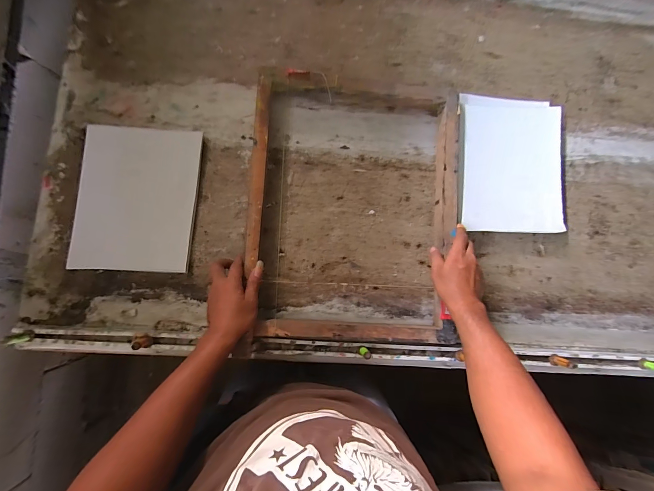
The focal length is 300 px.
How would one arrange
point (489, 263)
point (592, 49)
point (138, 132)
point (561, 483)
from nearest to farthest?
point (561, 483) → point (138, 132) → point (489, 263) → point (592, 49)

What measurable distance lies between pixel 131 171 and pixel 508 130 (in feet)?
2.40

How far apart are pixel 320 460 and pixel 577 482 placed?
25.6cm

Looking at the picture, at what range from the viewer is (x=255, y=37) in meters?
0.62

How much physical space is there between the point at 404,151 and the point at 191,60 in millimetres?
467

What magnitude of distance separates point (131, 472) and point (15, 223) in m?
0.81

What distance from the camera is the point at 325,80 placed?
58.2 centimetres

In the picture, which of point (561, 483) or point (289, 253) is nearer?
point (561, 483)

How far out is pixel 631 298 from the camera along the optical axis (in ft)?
2.09

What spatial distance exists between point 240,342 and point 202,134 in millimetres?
393

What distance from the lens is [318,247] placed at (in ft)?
1.99

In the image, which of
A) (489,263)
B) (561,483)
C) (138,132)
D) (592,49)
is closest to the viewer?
(561,483)

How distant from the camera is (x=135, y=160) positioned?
1.804ft

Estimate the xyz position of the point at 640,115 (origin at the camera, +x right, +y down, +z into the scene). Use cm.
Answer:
(69.7, -28.8, 67.5)

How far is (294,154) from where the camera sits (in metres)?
0.61

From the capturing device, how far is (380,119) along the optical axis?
0.64 m

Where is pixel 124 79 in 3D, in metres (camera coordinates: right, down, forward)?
(-0.394, -0.323, 0.592)

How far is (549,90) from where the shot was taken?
0.66 m

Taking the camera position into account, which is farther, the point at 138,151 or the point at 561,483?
the point at 138,151

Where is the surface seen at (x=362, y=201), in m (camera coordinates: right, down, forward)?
(0.073, -0.090, 0.621)

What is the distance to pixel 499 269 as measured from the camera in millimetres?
619

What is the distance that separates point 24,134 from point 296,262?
0.82 meters

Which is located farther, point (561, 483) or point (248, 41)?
point (248, 41)
